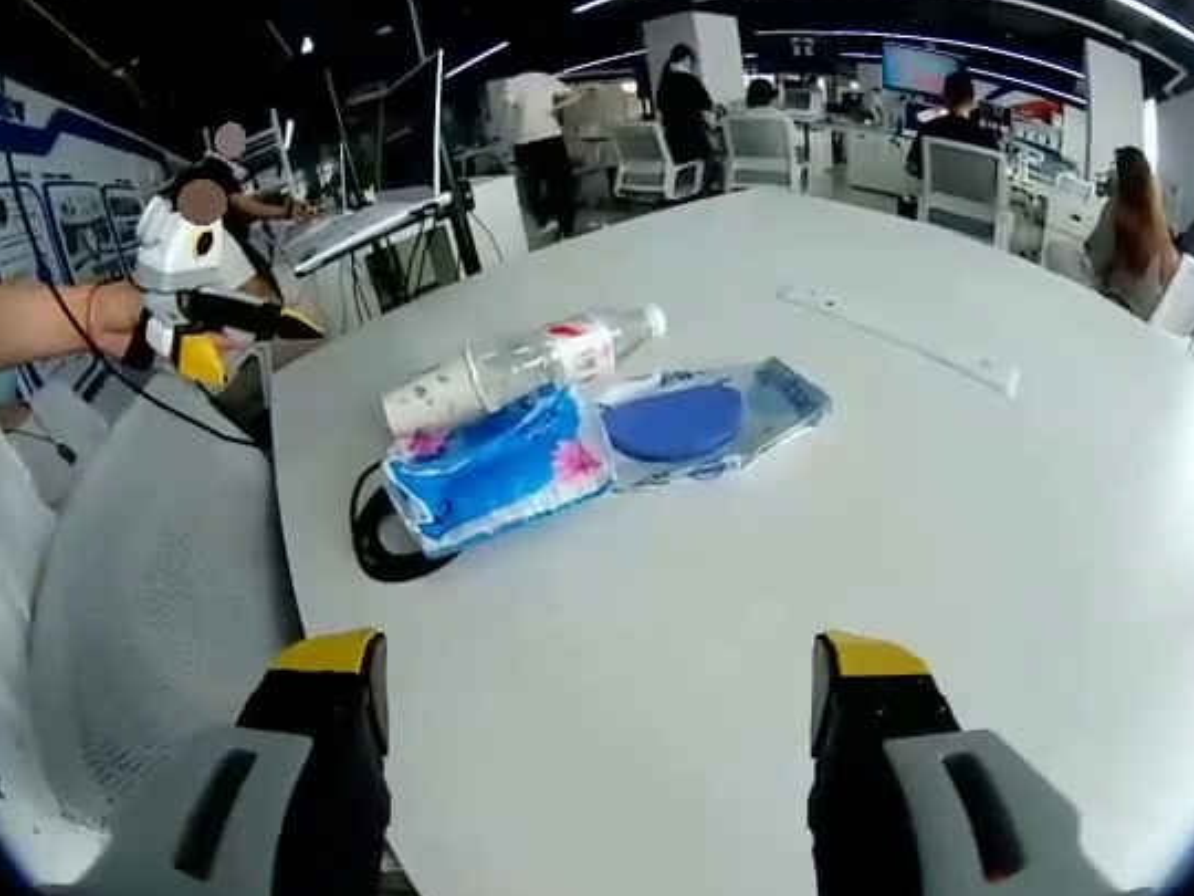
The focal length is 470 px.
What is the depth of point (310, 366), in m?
0.582
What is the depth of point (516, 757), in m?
0.180
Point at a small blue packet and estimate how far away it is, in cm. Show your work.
Location: (467, 483)
Edges: (396, 506), (603, 435)
Size in the image = sqrt((603 - 396)^2 + (506 - 435)^2) = 219 px
Real size ≈ 14.0 cm
Depth = focal length * real size / size in the image = 470 * 14.0 / 219 = 30.0 cm
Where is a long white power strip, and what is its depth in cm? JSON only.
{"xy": [985, 368], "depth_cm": 34.5}
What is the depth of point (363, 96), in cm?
374.1
